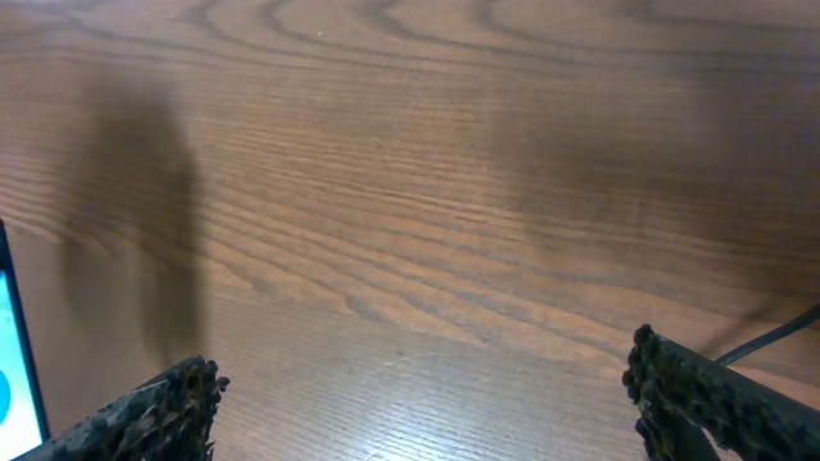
In gripper-forward terms, how far away is the phone from the tips in m? Digits only. 0.090
Should you shift left or right to be lined up with the phone? left
How far above or below the gripper's pointing line does the phone sit in the in-hand camera in m? Digits only. Positive means down. +0.125
